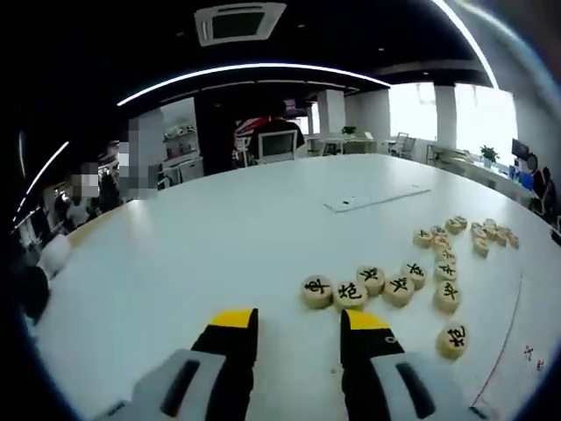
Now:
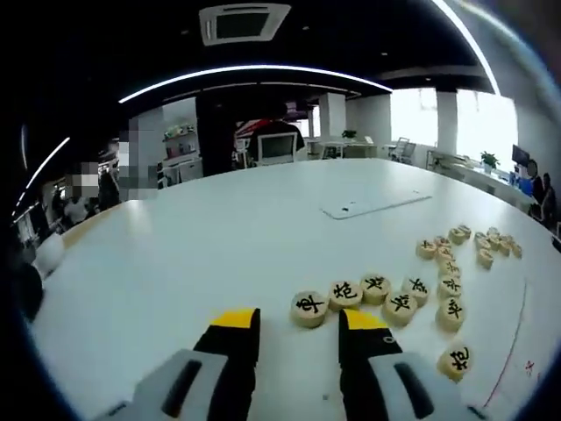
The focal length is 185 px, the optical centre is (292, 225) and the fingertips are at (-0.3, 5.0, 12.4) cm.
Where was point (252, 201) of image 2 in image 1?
[255, 197]
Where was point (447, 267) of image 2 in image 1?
[443, 253]
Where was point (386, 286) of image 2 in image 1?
[381, 276]
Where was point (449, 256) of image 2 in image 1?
[445, 244]
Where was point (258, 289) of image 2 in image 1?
[258, 287]
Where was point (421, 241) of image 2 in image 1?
[418, 231]
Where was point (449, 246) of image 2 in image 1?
[445, 235]
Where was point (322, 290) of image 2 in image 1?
[328, 275]
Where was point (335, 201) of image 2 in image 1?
[335, 195]
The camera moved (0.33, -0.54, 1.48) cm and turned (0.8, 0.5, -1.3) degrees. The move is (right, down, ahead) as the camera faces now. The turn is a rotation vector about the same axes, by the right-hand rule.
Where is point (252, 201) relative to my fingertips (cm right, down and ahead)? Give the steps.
Same point in image 1: (255, 197)
Lens distortion: small
Corrected for the turn = (255, 197) rotated by (-0.8, -0.5, 1.3) degrees = (254, 199)
Shift in x = 254 - 252 = 2 px, too small to triangulate
Depth by eye: about 36.3 cm
Right of the camera: about -8.0 cm
Down from the camera: about -4.8 cm
Offset = (right, down, depth) - fingertips = (-8.0, -4.8, 36.3) - (-0.3, 5.0, 12.4) = (-7.7, -9.8, 23.9) cm
If I closed now, would that point be between the fingertips? no
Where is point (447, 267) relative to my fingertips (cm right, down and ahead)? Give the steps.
Same point in image 1: (443, 253)
Lens distortion: too large to triangulate
Depth by eye: about 13.4 cm
Right of the camera: about 15.6 cm
Down from the camera: about 4.2 cm
Offset = (right, down, depth) - fingertips = (15.6, 4.2, 13.4) - (-0.3, 5.0, 12.4) = (15.9, -0.8, 1.0) cm
If I closed now, would that point be between the fingertips? no
